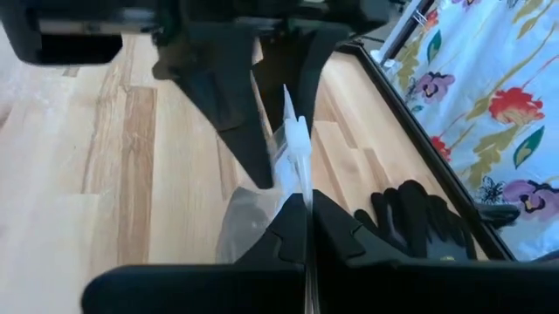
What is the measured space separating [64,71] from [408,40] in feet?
5.207

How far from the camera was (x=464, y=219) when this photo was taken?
15.59 inches

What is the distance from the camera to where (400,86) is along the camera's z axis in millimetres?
1514

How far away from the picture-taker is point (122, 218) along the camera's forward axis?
0.253 meters

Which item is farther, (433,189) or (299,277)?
(433,189)

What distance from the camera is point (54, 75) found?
1.085ft

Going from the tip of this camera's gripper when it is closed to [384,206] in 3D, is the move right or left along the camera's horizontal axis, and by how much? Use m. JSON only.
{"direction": "right", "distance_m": 0.120}

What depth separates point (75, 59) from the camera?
12.1 cm

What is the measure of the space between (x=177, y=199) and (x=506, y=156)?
1.163 m

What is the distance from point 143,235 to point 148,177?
6.2 centimetres

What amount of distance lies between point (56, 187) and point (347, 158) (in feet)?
1.096

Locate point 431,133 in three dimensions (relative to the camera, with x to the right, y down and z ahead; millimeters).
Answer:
(691, -106, 1275)

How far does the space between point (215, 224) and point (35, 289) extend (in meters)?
0.139

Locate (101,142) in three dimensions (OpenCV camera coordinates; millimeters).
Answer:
(-183, -15, 295)

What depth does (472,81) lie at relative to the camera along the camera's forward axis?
3.663 feet

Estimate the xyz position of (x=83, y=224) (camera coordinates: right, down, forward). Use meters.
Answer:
(-0.164, 0.057, 0.239)

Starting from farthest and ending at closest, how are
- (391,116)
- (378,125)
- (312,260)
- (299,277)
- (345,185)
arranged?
(391,116) → (378,125) → (345,185) → (312,260) → (299,277)

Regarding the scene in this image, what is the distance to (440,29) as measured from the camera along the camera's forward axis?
130.5 cm

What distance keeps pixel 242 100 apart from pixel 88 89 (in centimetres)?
29.8

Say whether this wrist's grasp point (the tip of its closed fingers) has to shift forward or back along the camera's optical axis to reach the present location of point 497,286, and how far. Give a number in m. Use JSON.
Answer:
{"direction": "back", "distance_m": 0.075}

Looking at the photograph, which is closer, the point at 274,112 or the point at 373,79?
the point at 274,112

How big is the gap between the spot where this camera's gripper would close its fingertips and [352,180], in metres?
0.284

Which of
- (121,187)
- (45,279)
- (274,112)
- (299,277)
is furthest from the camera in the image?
(121,187)

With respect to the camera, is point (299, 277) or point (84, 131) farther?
point (84, 131)

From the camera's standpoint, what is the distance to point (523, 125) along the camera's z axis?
957mm

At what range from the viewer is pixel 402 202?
34.5 cm

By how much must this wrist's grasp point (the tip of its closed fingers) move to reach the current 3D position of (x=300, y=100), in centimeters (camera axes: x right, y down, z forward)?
(0.2, -4.8, 4.1)
